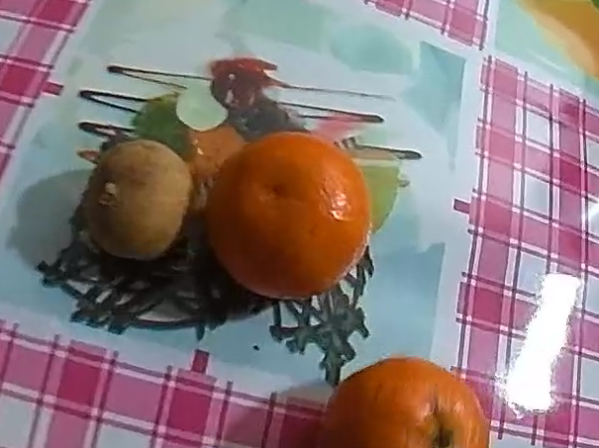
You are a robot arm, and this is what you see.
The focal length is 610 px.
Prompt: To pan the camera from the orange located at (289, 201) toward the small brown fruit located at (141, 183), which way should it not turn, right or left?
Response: right

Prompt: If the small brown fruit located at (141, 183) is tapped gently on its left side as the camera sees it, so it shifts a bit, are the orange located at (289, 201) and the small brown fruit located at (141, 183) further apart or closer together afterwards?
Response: closer together

